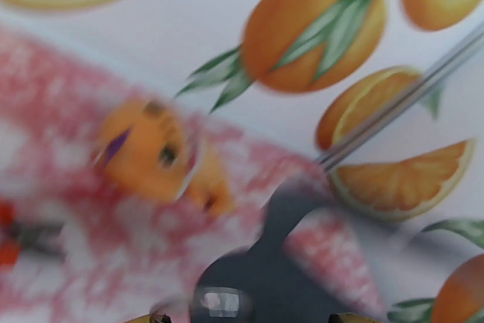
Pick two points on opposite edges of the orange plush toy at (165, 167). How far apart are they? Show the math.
Real size: about 9.1 cm
Edge pixels: (156, 200), (180, 118)
Size in pixels = sqrt((180 - 156)^2 + (200 - 118)^2) = 85 px
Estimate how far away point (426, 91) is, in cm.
81.2
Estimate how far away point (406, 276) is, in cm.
73.0
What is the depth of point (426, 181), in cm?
76.9
